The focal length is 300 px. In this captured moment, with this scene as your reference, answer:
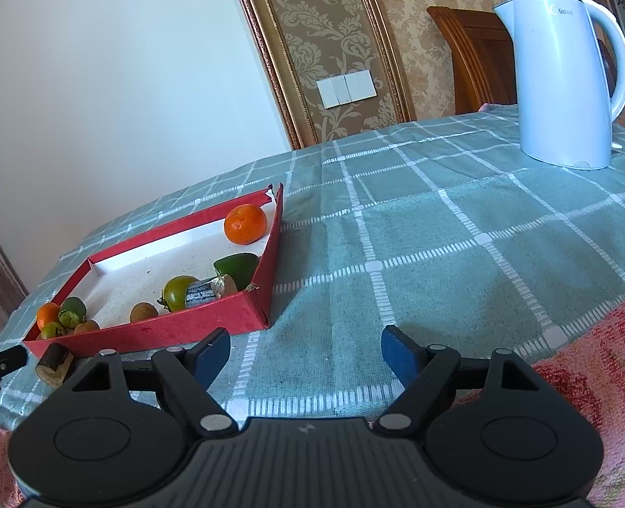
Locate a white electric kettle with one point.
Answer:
(566, 78)

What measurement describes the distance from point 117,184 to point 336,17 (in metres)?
0.864

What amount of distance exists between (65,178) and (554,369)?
1.191 metres

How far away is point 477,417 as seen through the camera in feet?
0.172

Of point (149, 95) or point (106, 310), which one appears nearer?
point (106, 310)

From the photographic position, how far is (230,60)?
77.0cm

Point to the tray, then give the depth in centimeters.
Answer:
(166, 330), 19.6 centimeters

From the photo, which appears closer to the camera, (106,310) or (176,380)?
(176,380)

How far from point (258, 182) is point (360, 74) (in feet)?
1.865

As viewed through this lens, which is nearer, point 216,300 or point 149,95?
point 216,300

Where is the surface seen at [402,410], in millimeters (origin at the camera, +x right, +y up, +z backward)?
(20, -35, -59)

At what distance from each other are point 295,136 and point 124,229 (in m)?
0.530

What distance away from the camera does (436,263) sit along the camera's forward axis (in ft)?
0.680

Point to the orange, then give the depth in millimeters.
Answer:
(245,224), 300 millimeters

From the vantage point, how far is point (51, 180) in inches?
29.09

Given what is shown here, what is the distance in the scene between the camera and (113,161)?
0.796m

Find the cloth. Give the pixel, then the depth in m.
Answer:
(431, 241), 0.231 m

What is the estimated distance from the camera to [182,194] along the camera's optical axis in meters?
0.648

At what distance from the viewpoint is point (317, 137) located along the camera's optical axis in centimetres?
85.9

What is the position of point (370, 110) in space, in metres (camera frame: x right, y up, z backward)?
(0.181, 0.446, -0.861)

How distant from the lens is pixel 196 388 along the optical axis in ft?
0.220
